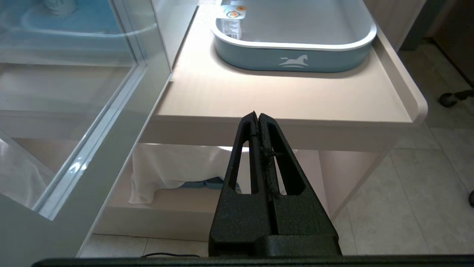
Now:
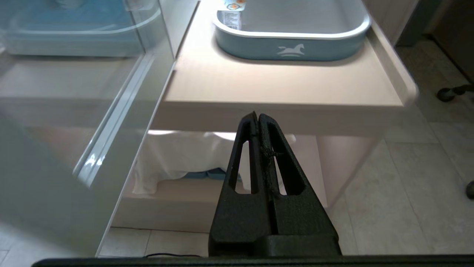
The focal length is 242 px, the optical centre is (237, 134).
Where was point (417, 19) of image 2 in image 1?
[419, 22]
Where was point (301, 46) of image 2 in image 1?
[304, 57]
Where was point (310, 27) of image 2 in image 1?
[313, 35]
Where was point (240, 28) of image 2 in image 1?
[241, 37]
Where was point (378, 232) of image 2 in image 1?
[380, 241]
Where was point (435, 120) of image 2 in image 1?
[437, 125]
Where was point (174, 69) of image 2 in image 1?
[170, 81]
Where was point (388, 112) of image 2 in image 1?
[396, 129]
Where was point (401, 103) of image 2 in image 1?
[410, 119]
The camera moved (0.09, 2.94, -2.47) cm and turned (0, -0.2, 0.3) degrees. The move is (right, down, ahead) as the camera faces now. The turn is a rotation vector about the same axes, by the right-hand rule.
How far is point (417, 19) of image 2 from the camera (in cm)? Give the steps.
Match in image 1: (419, 22)
Lens distortion: small
With the camera's turn undone = (419, 22) rotated by (0, 0.2, -0.3) degrees = (420, 21)
Parallax in x = 420 - 417 = 3 px, too small to triangulate
Depth ≈ 192.6 cm
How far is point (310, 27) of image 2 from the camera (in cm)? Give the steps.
Match in image 1: (313, 35)
Lens distortion: small
With the camera's turn undone = (313, 35) rotated by (0, 0.2, -0.3) degrees = (313, 34)
Parallax in y = 34 - 27 = 7 px, too small to triangulate
Depth ≈ 60.0 cm
